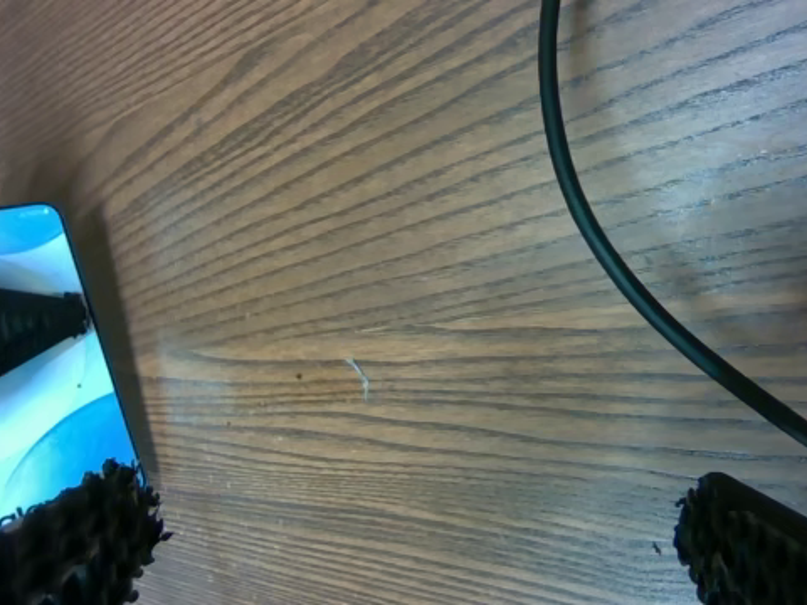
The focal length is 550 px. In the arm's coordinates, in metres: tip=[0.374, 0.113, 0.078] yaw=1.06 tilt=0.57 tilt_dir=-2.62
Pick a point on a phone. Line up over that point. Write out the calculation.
Phone: pixel (34, 431)
Where the gripper would land: (566, 377)
Offset right in the picture ≈ -0.238 m
Offset up in the picture ≈ -0.050 m
Picture right, in the arm's axes = (cos(yaw), sin(yaw)) = (cos(1.06), sin(1.06)) = (0.489, 0.872)
Picture up, in the arm's axes = (-sin(yaw), cos(yaw)) = (-0.872, 0.489)
Move = offset right * picture right + offset up * picture up = -0.238 * (0.489, 0.872) + (-0.050) * (-0.872, 0.489) = (-0.073, -0.232) m
Goal = tip + move = (0.374, 0.113) + (-0.073, -0.232) = (0.301, -0.119) m
Distance to move = sqrt((-0.073)^2 + (-0.232)^2) = 0.243 m
Lined up before the move (within 0.02 m)? 0.243 >= 0.02, so no
